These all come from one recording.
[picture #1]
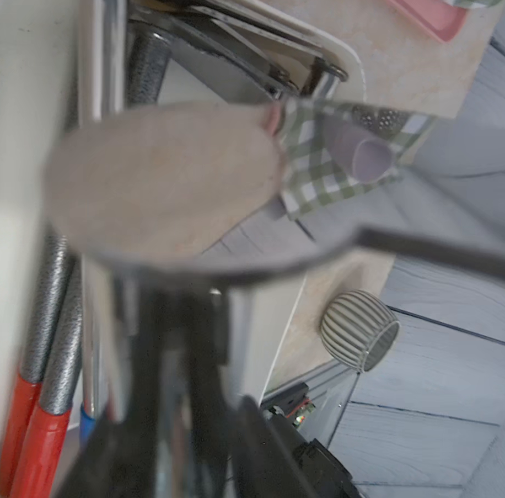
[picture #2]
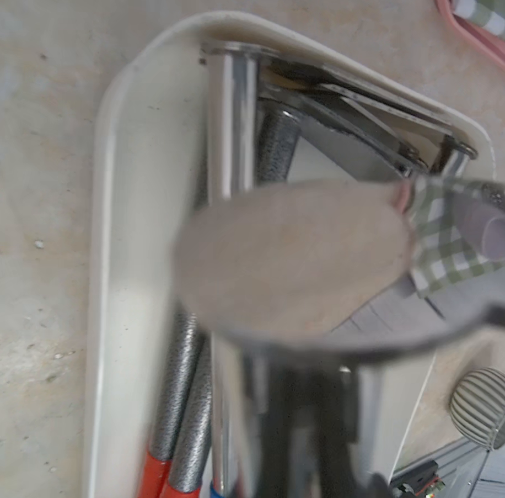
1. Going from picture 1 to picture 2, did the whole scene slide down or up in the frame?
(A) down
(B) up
(A)
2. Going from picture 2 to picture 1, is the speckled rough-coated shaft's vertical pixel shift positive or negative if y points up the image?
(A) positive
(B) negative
(A)
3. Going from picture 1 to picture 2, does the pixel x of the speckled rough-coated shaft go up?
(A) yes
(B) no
(A)
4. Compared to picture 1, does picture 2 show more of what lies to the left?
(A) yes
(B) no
(A)
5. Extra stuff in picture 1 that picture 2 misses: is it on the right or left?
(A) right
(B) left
(A)
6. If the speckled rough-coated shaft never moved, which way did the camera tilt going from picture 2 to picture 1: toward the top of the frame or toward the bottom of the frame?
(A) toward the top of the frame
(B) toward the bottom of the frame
(B)
